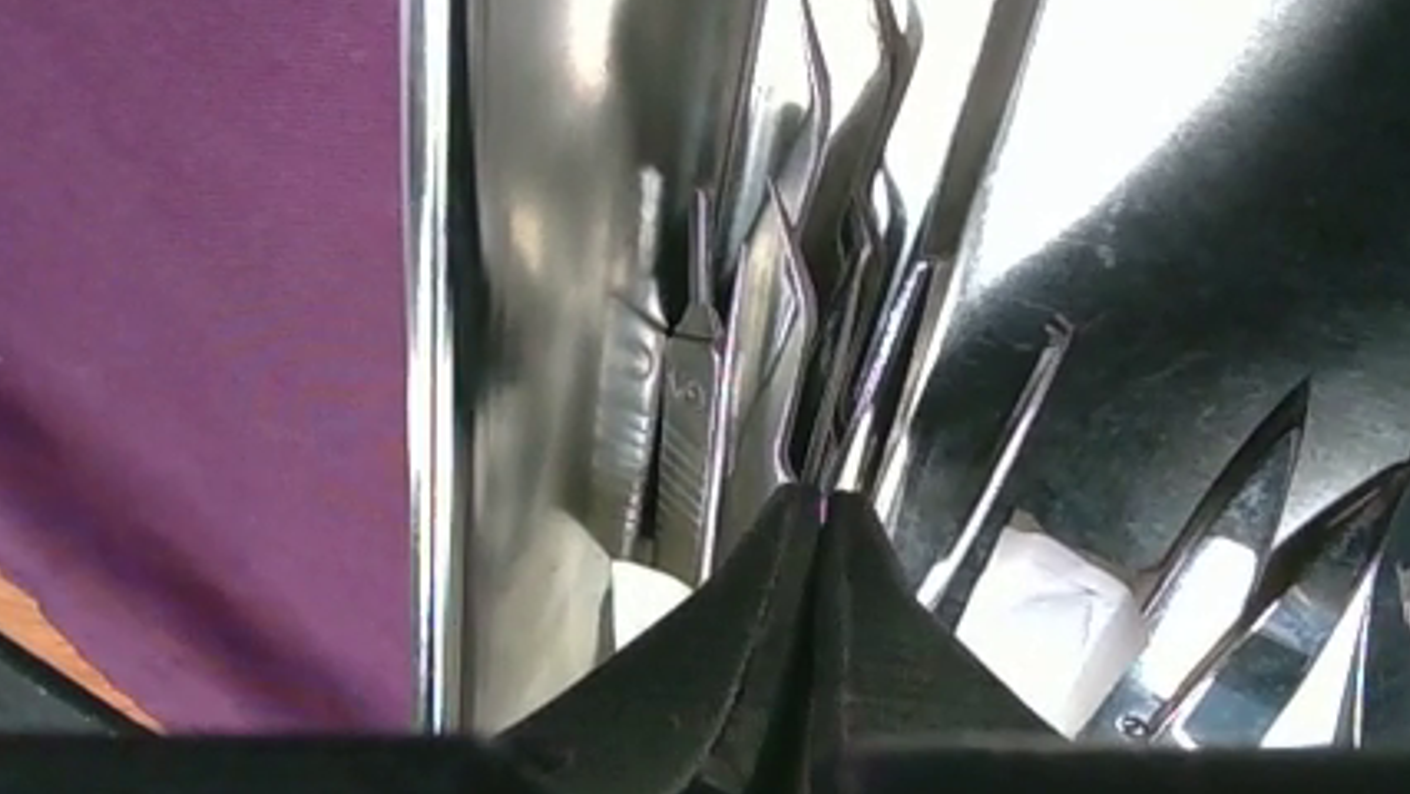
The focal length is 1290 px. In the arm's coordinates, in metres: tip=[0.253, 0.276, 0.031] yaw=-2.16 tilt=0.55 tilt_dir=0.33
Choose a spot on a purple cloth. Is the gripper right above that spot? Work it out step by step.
Purple cloth: pixel (117, 157)
Where the gripper would land: (864, 473)
Offset right in the image ≈ -0.126 m
Offset up in the image ≈ 0.019 m
Image right, in the arm's axes = (cos(yaw), sin(yaw)) = (cos(-2.16), sin(-2.16)) = (-0.556, -0.831)
Image up, in the arm's axes = (-sin(yaw), cos(yaw)) = (0.831, -0.556)
Move = offset right × image right + offset up × image up = -0.126 × (-0.556, -0.831) + 0.019 × (0.831, -0.556) = (0.086, 0.094) m
Target = tip + move = (0.253, 0.276) + (0.086, 0.094) = (0.339, 0.370) m
Distance to move = √(0.086² + 0.094²) = 0.127 m
Lined up (within 0.02 m)? 0.127 ≥ 0.02, so no
